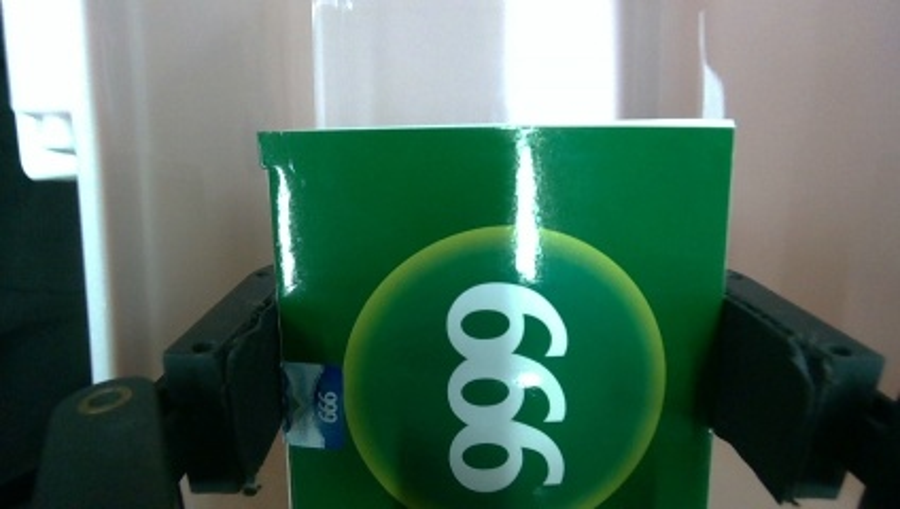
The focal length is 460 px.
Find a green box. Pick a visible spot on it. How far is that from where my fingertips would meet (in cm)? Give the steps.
Where the fingertips would meet: pixel (485, 281), depth ≈ 11.2 cm
Green box: pixel (502, 253), depth ≈ 7.0 cm
Forward = object depth - fingertip depth = 7.0 - 11.2 = -4.2 cm
Right of the fingertips ≈ -0.1 cm
Down from the fingertips ≈ -0.7 cm
Straight-line distance = √(forward² + right² + down²) = √((-4.2)² + (-0.1)² + (-0.7)²) = 4.3 cm
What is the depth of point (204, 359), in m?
0.059
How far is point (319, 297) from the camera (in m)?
0.074
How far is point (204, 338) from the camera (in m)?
0.064
